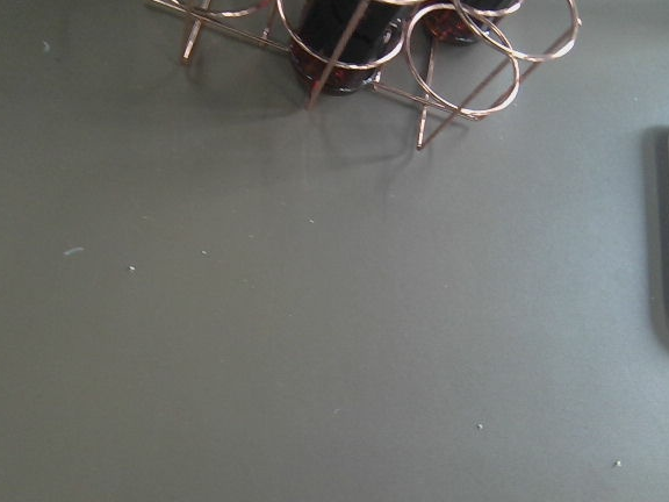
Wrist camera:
### How far off is pixel (310, 130) from whoever took this picture (metres)? Digits only.
0.382

### how far away is pixel (328, 370) from the camera in this shot
(Unit: metres) Digits only.
0.335

### I'm checking: pixel (621, 88) further than 0.3 m from the camera? Yes or no?
yes

### distance camera pixel (268, 382)
(Unit: metres) Digits only.
0.321

### What's the camera's distance to pixel (2, 163) (metres)? Digits only.
0.309

